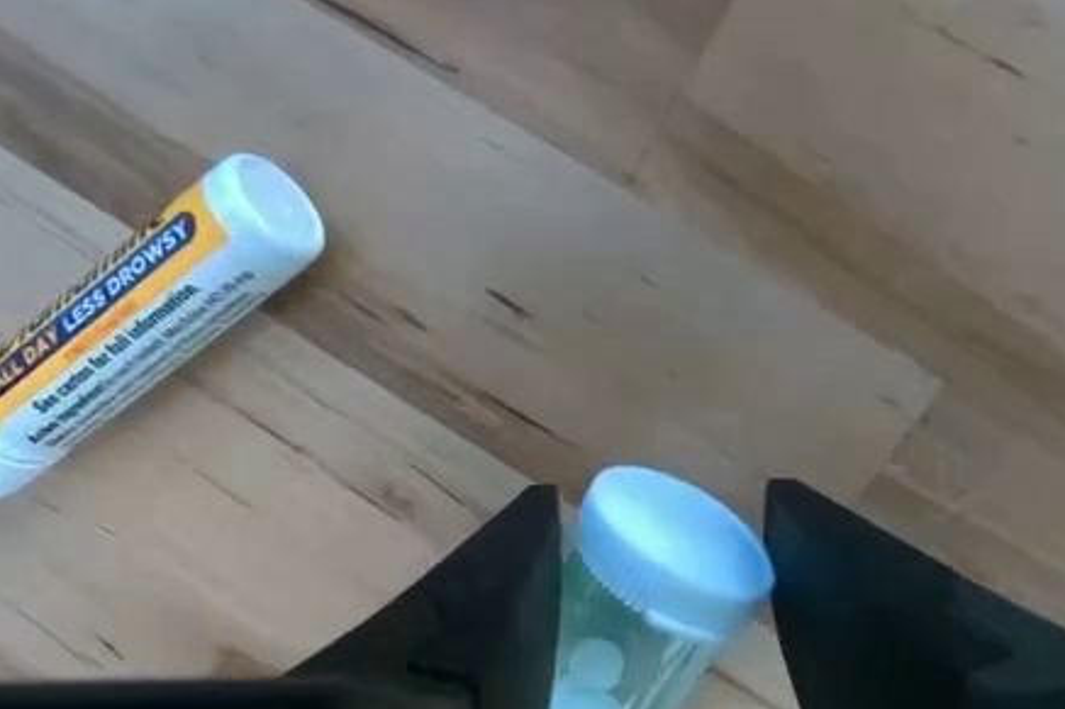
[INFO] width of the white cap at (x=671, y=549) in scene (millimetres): 18
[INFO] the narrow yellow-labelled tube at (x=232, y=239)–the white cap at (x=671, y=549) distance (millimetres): 70
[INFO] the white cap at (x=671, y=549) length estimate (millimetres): 25
